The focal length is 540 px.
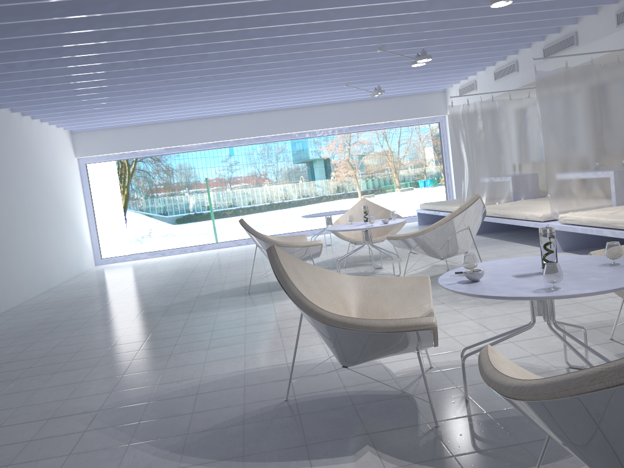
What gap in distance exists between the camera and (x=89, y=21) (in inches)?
170

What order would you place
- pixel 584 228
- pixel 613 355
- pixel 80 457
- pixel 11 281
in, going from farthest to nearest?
pixel 11 281
pixel 584 228
pixel 613 355
pixel 80 457

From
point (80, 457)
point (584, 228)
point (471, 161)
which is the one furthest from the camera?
point (471, 161)

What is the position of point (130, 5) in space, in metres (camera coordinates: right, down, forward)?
(-1.35, -1.70, 4.02)

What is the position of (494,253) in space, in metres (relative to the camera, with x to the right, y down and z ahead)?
(2.01, 0.22, 5.95)

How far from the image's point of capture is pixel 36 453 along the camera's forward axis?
2375 mm

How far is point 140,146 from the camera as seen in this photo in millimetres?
9854

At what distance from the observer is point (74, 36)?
464cm

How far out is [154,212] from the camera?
1171 cm

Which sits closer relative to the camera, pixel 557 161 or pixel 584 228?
pixel 584 228

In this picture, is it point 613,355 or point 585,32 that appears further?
point 585,32

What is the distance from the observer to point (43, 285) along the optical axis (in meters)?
7.52

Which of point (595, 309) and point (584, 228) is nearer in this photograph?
point (595, 309)

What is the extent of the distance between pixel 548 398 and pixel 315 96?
8.41 metres

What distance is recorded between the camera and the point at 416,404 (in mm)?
2379

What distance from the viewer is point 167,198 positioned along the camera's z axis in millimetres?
11714

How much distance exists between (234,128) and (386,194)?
4.01 meters

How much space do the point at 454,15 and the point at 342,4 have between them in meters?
1.45

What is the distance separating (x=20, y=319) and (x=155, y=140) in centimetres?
497

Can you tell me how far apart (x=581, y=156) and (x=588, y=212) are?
26.8 inches

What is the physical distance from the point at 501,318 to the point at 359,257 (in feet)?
11.5

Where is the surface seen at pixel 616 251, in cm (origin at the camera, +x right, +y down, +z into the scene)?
(124, 7, 220)

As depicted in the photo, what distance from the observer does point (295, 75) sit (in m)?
7.30
